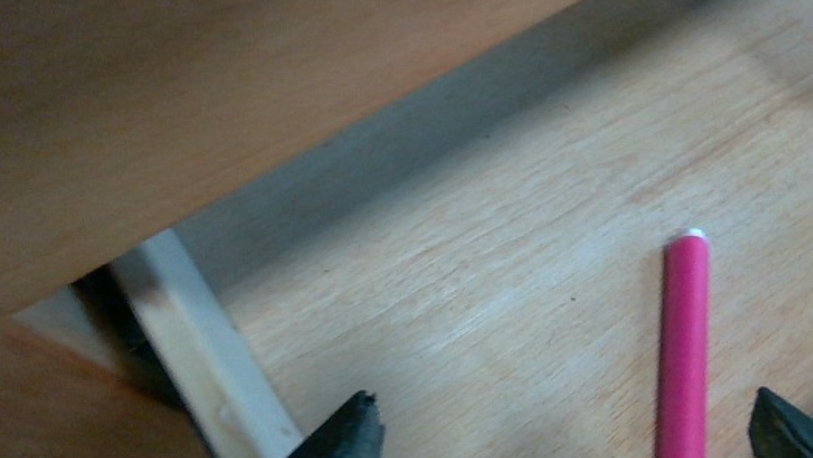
what correction lines the end effector up with the pink marker? horizontal and vertical
(Unit: mm)
right 56 millimetres, then down 85 millimetres

In the direction the gripper is pointing, how far off is the pink marker (mm)?
91 millimetres

